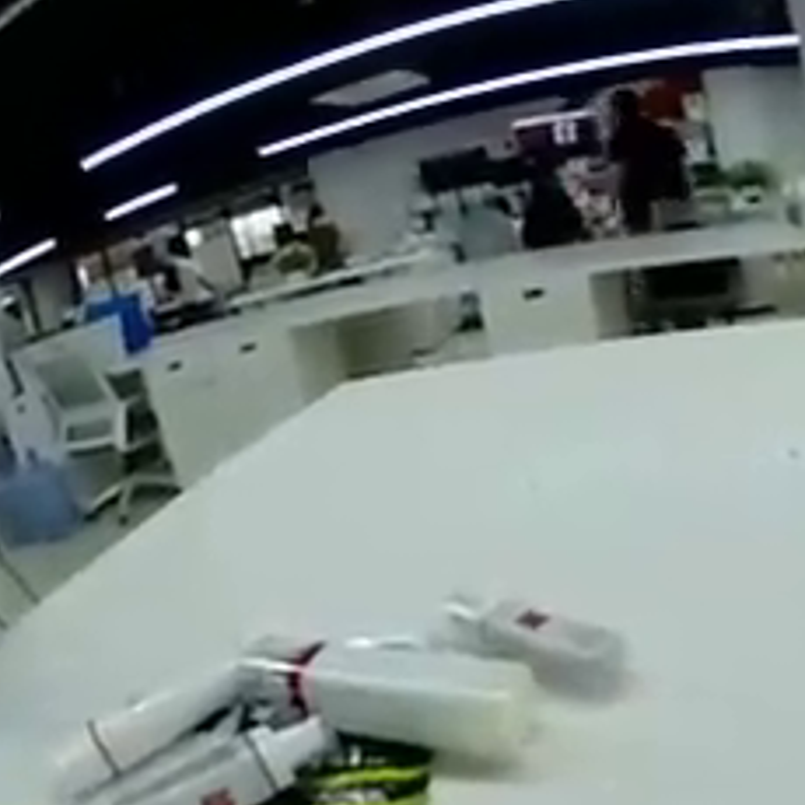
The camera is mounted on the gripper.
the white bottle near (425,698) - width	4.4 centimeters
